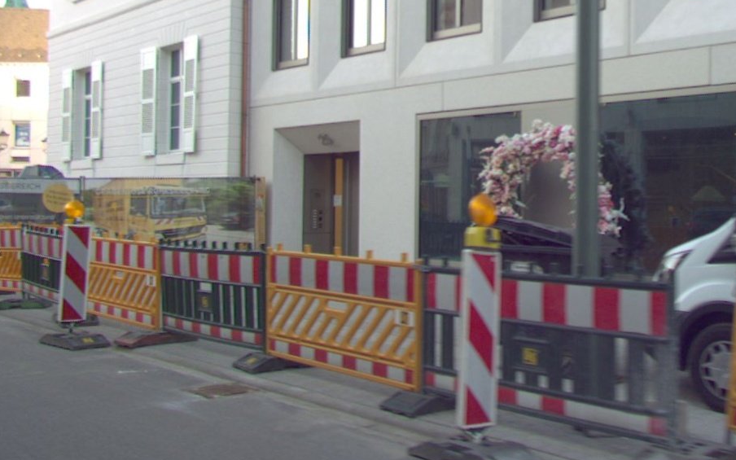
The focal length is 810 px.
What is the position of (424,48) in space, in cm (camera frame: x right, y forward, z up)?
(105, 1486, 326)

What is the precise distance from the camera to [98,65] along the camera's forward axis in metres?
24.4

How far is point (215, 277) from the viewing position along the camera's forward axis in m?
8.32

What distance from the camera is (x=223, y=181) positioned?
18.5m

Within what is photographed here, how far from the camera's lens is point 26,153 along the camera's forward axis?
224ft

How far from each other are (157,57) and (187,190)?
5.35 meters

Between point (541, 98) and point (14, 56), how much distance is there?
66120 mm

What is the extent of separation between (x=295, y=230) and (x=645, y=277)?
1449 centimetres

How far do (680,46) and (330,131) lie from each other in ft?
27.0

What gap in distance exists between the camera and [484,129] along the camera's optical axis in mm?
37759

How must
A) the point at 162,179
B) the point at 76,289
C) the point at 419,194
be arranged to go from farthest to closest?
1. the point at 162,179
2. the point at 419,194
3. the point at 76,289

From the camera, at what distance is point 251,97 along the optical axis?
19177 mm

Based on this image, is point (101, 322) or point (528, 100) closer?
point (101, 322)

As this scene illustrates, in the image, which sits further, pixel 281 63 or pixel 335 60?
pixel 281 63

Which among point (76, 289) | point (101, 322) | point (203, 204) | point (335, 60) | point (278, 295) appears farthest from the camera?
point (203, 204)

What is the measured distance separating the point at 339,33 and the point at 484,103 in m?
4.73

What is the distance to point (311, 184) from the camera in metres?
18.8

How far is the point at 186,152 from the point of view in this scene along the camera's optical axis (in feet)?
66.8

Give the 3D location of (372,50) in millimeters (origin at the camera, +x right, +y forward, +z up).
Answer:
(112, 16263, 3478)

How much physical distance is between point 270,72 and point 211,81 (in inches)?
63.2

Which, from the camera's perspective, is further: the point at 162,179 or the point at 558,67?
the point at 162,179

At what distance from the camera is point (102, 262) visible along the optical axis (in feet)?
33.0

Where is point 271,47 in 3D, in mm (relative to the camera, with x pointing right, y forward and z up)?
(-2152, 18950, 4061)
